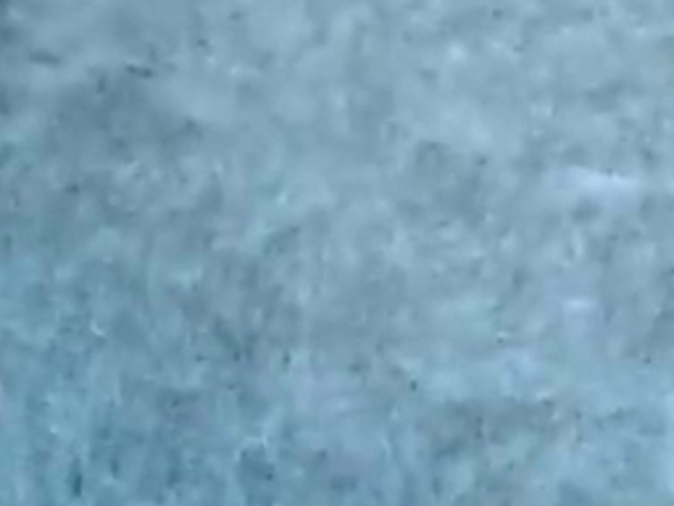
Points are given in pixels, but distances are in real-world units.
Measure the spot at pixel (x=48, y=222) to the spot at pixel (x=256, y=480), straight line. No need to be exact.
4 cm
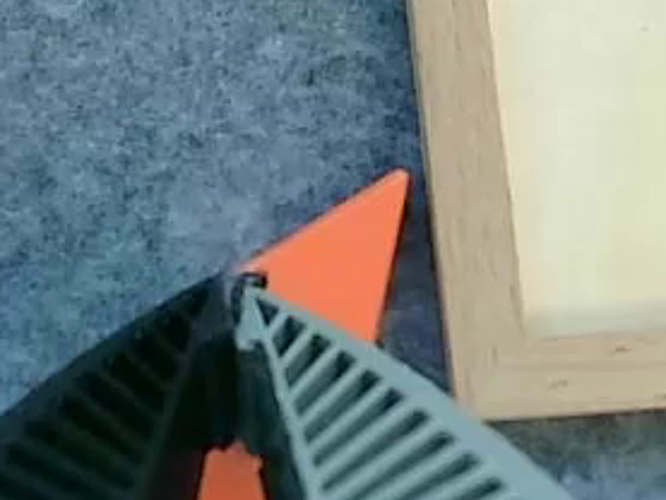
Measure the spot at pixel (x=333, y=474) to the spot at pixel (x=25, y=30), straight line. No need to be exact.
8 cm
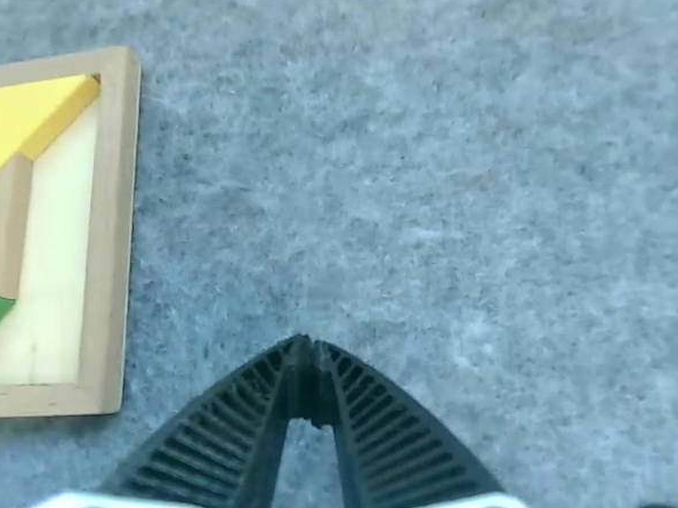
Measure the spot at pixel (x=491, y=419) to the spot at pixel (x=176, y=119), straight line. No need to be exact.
14 cm
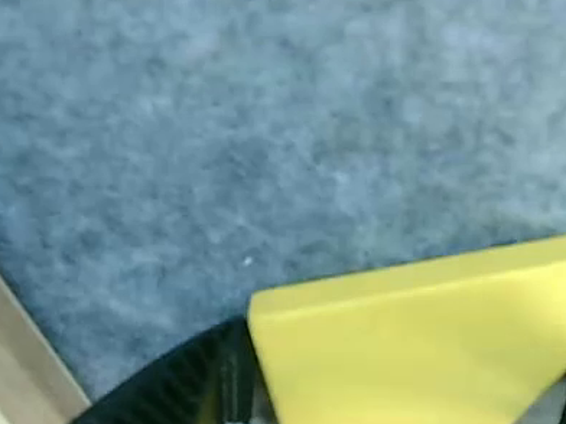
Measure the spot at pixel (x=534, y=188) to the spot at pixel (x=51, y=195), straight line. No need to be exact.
8 cm
